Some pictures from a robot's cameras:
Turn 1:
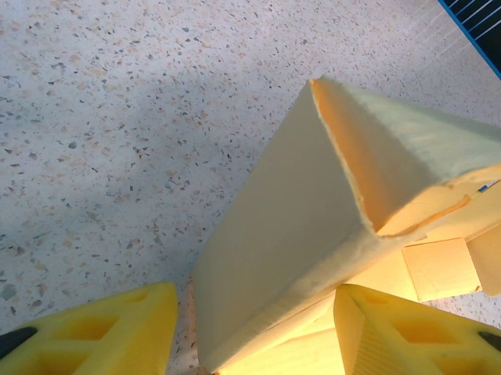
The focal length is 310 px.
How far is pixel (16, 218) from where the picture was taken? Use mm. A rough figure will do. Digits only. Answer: 115
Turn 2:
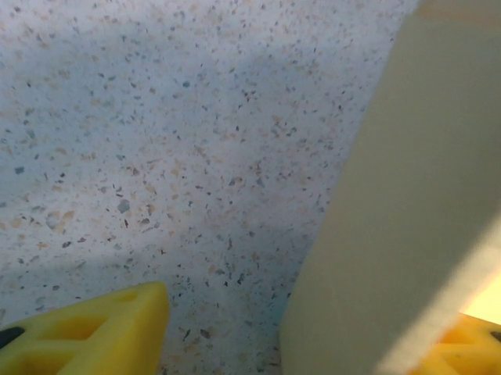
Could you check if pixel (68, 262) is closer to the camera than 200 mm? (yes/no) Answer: Yes
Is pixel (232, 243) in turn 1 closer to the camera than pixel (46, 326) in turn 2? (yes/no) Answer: No
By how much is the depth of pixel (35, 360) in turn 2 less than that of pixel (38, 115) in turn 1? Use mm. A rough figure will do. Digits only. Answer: 74
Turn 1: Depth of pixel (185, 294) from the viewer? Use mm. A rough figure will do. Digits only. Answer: 133
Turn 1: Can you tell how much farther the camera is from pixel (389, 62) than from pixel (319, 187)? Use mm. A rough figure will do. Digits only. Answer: 249
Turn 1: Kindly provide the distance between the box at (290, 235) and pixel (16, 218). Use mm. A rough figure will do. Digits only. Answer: 106
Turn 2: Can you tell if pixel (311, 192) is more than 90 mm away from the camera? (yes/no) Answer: Yes
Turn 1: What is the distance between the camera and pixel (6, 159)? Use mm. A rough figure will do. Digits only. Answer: 121
